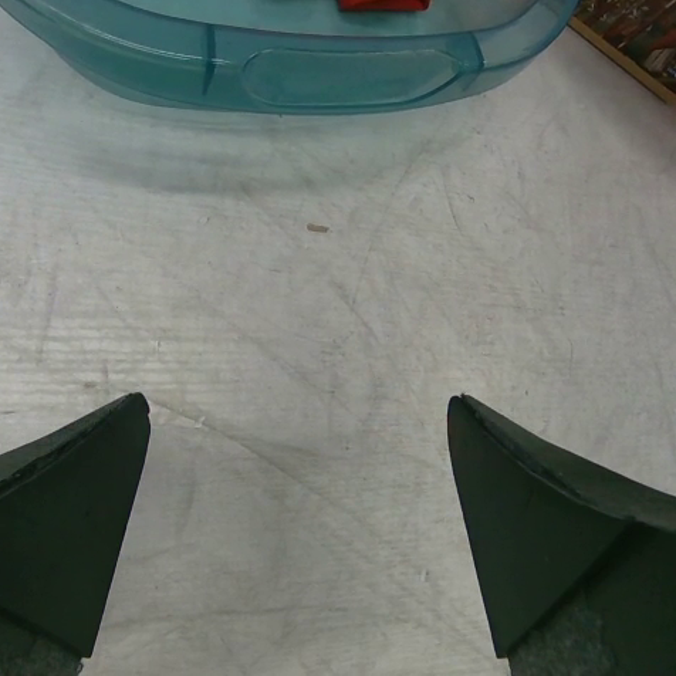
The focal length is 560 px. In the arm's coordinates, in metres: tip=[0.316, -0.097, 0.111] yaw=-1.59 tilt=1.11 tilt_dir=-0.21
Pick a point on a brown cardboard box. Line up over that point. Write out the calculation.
Brown cardboard box: at (663, 37)
Going straight down, the gripper lands at: (228, 421)
Gap right in the picture: about 0.237 m
Gap up in the picture: about 0.226 m
Picture right, in the arm's axes = (cos(yaw), sin(yaw)) = (cos(-1.59), sin(-1.59)) = (-0.019, -1.000)
Picture up, in the arm's axes = (-sin(yaw), cos(yaw)) = (1.000, -0.019)
Move = gap right * picture right + gap up * picture up = 0.237 * (-0.019, -1.000) + 0.226 * (1.000, -0.019) = (0.221, -0.241) m
New position = tip + move = (0.316, -0.097) + (0.221, -0.241) = (0.537, -0.338) m
Distance to move = sqrt(0.221^2 + (-0.241)^2) = 0.327 m
Already lined up (within 0.02 m)? 0.327 >= 0.02, so no
